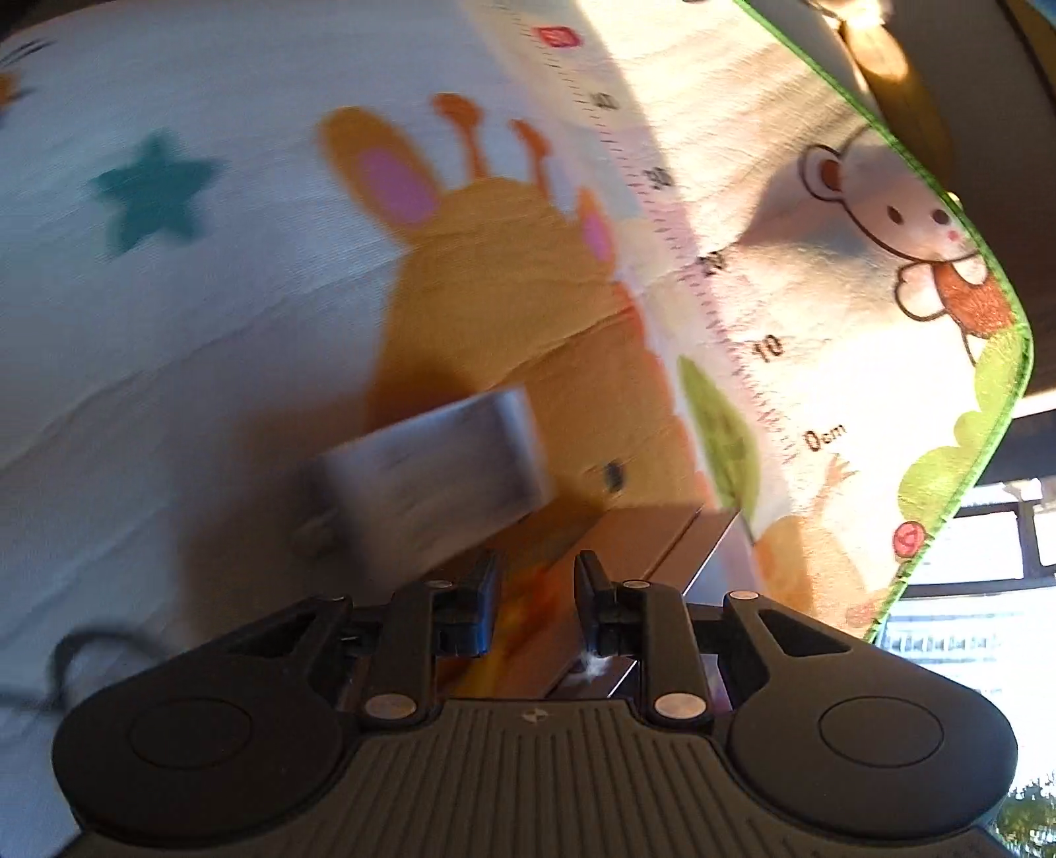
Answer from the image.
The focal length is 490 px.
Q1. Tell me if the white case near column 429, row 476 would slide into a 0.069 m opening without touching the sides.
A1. Yes.

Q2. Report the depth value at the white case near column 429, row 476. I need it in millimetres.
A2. It's 154 mm away.

